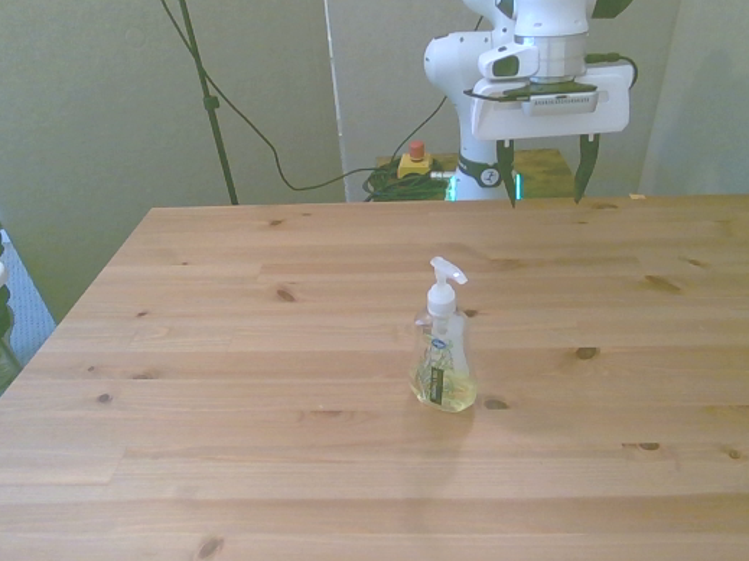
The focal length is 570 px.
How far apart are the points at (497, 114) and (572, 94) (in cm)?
9.3
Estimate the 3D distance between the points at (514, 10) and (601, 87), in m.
0.14
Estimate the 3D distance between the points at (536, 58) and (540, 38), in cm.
2.5
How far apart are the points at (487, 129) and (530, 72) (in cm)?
8.7
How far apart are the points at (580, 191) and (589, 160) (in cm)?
4.2
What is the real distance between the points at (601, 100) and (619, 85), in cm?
2.6
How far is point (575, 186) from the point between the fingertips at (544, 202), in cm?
4.5
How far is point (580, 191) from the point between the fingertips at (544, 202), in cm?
5.0
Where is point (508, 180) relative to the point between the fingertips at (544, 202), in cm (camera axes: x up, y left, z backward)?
2.7, 5.4, 2.4
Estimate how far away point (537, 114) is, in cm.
70.4
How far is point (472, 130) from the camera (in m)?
0.71
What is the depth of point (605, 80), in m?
0.68
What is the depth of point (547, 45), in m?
0.64
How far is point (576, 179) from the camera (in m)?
0.76
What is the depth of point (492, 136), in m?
0.72
